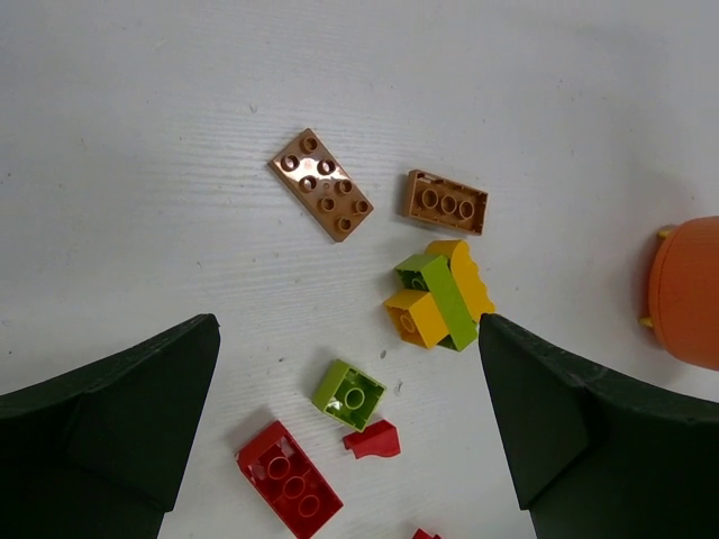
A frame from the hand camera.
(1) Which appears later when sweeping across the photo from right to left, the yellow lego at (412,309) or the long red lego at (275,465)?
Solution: The long red lego.
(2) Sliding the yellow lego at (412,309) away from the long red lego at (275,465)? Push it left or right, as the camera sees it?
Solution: Right.
